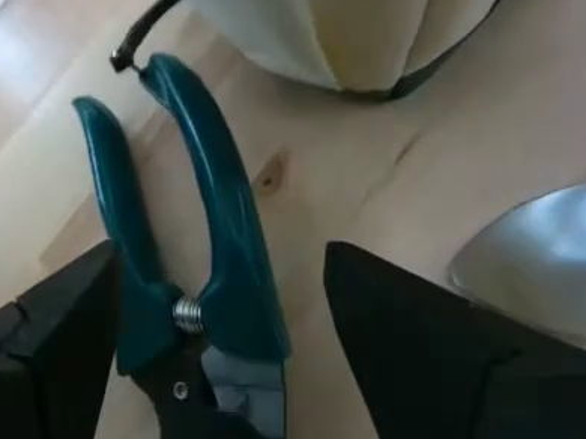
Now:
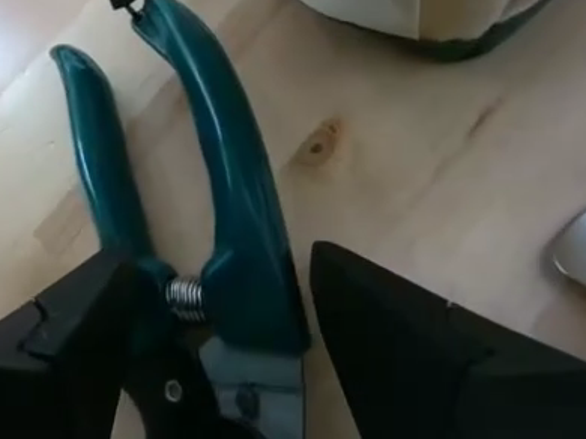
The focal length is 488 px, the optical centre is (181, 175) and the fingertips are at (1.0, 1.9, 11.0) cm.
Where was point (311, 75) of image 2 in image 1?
[263, 119]
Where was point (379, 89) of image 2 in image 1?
[319, 128]
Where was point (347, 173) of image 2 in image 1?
[296, 200]
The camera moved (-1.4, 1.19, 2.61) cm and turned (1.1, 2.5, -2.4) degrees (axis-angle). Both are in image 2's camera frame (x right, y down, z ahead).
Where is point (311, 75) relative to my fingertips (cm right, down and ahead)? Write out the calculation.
Match in image 1: (263, 119)
Lens distortion: small
Without the rotation = (263, 119) rotated by (-1.1, -2.5, 2.4) degrees = (243, 132)
Shift in x = 243 - 311 = -68 px
Pixels from centre = 243 - 181 = 62 px
Depth = (focal length · move right - pixels from centre · move ahead) / shift = (488 · (-1.4) - 62 · 2.61) / (-68) = (-683.2 - 161.82) / (-68) = -845.02 / (-68) = 12.4 cm
Right of the camera = (x - centre x) · depth / focal length = (311 - 181) · 12.4 / 488 = 3.3 cm
Down from the camera = (y - centre y) · depth / focal length = (75 - 175) · 12.4 / 488 = -2.5 cm
Offset = (right, down, depth) - fingertips = (3.3, -2.5, 12.4) - (1.0, 1.9, 11.0) = (2.3, -4.4, 1.4) cm
If I closed now, would that point be between the fingertips? no
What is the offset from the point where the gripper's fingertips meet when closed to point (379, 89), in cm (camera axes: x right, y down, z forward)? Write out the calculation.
Match in image 1: (319, 128)
Lens distortion: small
Without the rotation = (319, 128) rotated by (-1.1, -2.5, 2.4) degrees = (298, 143)
Shift in x = 298 - 379 = -81 px
Pixels from centre = 298 - 181 = 117 px
Depth = (focal length · move right - pixels from centre · move ahead) / shift = (488 · (-1.4) - 117 · 2.61) / (-81) = (-683.2 - 305.37) / (-81) = -988.57 / (-81) = 12.2 cm
Right of the camera = (x - centre x) · depth / focal length = (379 - 181) · 12.2 / 488 = 5.0 cm
Down from the camera = (y - centre y) · depth / focal length = (89 - 175) · 12.2 / 488 = -2.1 cm
Offset = (right, down, depth) - fingertips = (5.0, -2.1, 12.2) - (1.0, 1.9, 11.0) = (4.0, -4.0, 1.2) cm
If I closed now, would that point be between the fingertips? no
